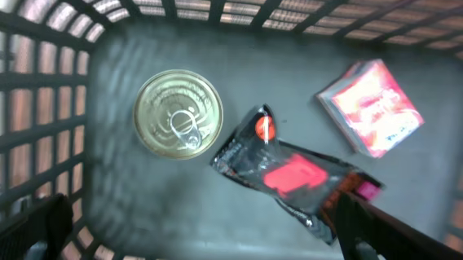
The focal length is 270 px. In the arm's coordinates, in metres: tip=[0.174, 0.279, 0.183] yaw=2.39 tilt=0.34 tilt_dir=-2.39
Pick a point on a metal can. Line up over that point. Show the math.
Metal can: pixel (178, 107)
Spot straight below the gripper: (198, 135)
Offset right in the picture ≈ -0.017 m
Offset up in the picture ≈ 0.024 m
Picture right, in the arm's axes = (cos(yaw), sin(yaw)) = (cos(2.39), sin(2.39)) = (-0.731, 0.683)
Picture up, in the arm's axes = (-sin(yaw), cos(yaw)) = (-0.683, -0.731)
Move = offset right * picture right + offset up * picture up = -0.017 * (-0.731, 0.683) + 0.024 * (-0.683, -0.731) = (-0.004, -0.029) m
Goal = tip + move = (0.174, 0.279) + (-0.004, -0.029) = (0.170, 0.250) m
Distance to move = sqrt((-0.004)^2 + (-0.029)^2) = 0.029 m
Lined up before moving (within 0.02 m)? 0.029 >= 0.02, so no
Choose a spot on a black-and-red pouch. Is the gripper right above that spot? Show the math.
Black-and-red pouch: pixel (304, 177)
Spot straight below the gripper: (198, 135)
Offset right in the picture ≈ 0.099 m
Offset up in the picture ≈ -0.042 m
Picture right, in the arm's axes = (cos(yaw), sin(yaw)) = (cos(2.39), sin(2.39)) = (-0.731, 0.683)
Picture up, in the arm's axes = (-sin(yaw), cos(yaw)) = (-0.683, -0.731)
Move = offset right * picture right + offset up * picture up = 0.099 * (-0.731, 0.683) + (-0.042) * (-0.683, -0.731) = (-0.044, 0.098) m
Goal = tip + move = (0.174, 0.279) + (-0.044, 0.098) = (0.130, 0.377) m
Distance to move = sqrt((-0.044)^2 + 0.098^2) = 0.107 m
Lined up (within 0.02 m)? 0.107 >= 0.02, so no
